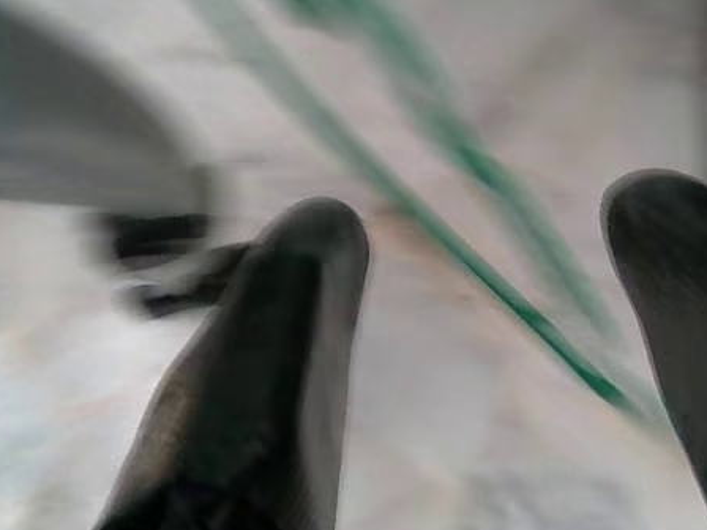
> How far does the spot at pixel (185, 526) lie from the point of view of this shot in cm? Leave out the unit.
7.1
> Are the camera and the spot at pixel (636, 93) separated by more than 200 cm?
No
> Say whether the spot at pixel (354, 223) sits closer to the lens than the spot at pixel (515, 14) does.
Yes
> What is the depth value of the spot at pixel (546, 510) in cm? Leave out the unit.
69.6
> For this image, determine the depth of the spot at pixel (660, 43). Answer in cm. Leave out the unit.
78.3
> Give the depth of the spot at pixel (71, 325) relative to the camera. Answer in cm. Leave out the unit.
86.8
